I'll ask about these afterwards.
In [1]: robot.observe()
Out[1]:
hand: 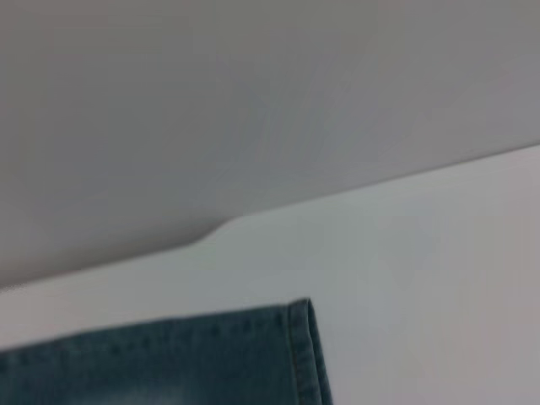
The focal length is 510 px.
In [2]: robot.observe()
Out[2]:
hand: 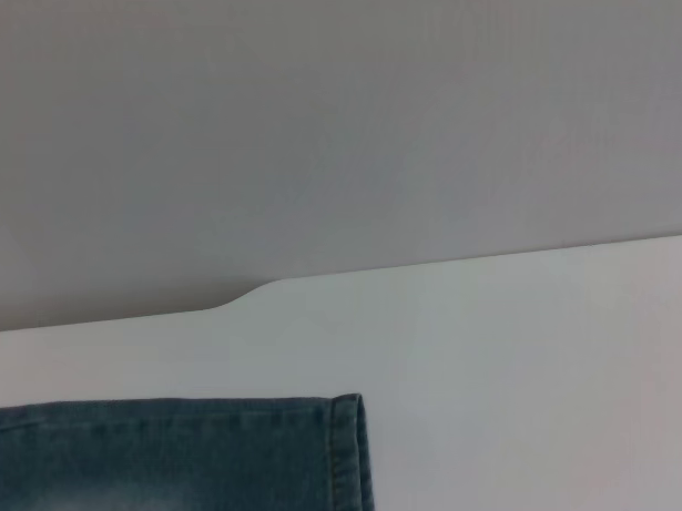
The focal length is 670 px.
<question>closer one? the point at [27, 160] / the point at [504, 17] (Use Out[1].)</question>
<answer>the point at [504, 17]</answer>
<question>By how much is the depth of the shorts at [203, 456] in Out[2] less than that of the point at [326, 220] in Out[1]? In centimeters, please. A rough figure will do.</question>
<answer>7 cm</answer>
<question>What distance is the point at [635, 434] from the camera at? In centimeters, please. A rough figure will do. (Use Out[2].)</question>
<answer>39 cm</answer>
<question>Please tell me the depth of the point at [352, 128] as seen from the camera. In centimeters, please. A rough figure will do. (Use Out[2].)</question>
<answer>43 cm</answer>
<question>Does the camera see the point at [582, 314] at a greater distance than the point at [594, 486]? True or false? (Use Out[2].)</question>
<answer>true</answer>
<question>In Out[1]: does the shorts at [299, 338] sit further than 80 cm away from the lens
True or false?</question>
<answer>false</answer>
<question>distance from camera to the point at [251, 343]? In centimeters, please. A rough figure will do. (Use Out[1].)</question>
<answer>41 cm</answer>
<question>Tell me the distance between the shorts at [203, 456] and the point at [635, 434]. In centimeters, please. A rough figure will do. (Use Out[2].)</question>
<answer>26 cm</answer>
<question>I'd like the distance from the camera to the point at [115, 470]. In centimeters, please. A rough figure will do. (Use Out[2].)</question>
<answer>43 cm</answer>
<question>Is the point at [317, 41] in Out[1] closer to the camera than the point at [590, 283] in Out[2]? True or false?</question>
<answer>true</answer>
